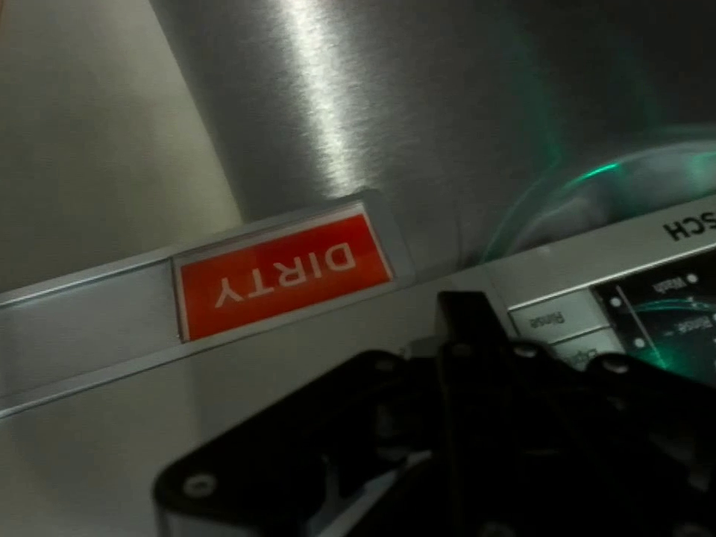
Operator: Identify the one closer to the camera: the red DIRTY label near 283,277 or the surface at 121,106.
Robot: red DIRTY label near 283,277
Operator: Measured from the camera, is the Rinse button near 555,315 farther than the surface at 474,77? Write 1 for yes and 0 for no.
Robot: 0
Operator: Please report how much more distance separates the camera from the surface at 608,81 than from the surface at 39,407. Answer in inches. Digits only.
Robot: 3.2
Operator: depth from camera for the surface at 584,328
Answer in inches. Digits only.
Robot: 6.9
Operator: From where this photo was taken, how far away is the surface at 222,427, in inches? Digits only.
Robot: 6.7
Operator: what is distance of the surface at 206,385 to the camera
Answer in inches. Digits only.
Robot: 7.0
